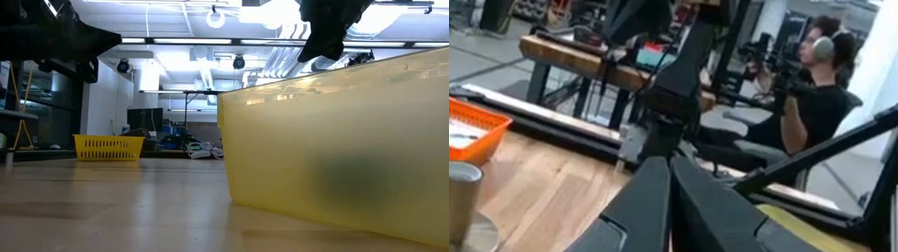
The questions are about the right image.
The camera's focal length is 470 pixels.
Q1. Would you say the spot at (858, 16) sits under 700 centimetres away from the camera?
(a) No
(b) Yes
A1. b

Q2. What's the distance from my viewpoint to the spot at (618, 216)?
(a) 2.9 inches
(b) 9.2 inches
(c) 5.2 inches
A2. a

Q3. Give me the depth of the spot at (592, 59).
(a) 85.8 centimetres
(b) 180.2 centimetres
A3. b

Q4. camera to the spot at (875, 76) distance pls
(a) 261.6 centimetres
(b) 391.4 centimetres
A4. b

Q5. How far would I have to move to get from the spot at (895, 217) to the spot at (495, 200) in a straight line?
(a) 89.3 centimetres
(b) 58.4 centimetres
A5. b

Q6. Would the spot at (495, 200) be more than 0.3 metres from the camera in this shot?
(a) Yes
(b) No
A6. a

